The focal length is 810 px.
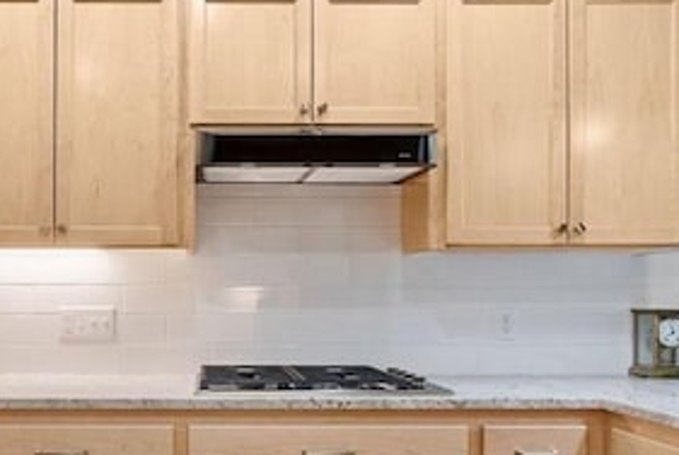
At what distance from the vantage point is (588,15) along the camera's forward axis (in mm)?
2839

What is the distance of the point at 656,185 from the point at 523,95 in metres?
0.52

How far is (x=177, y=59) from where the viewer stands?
8.55 ft

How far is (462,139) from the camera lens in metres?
2.74

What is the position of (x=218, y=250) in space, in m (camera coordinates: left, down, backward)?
(0.44, 0.08, -2.91)

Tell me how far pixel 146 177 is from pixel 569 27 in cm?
144

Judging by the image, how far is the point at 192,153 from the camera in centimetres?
259

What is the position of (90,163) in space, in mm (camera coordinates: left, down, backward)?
(800, -208, -2528)

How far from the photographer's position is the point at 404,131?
8.63ft

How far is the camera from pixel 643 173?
9.28 ft

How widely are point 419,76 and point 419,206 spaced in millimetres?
428

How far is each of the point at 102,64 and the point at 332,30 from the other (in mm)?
746

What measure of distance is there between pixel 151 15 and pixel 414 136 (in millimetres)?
923

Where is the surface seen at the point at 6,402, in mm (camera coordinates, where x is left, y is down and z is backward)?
(928, 486, -2102)

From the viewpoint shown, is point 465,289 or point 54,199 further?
point 465,289

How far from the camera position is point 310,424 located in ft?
7.41

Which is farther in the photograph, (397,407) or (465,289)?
(465,289)

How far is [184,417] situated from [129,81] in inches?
43.3

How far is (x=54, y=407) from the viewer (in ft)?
7.01

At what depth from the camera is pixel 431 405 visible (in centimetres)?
232

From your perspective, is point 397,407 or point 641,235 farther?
point 641,235
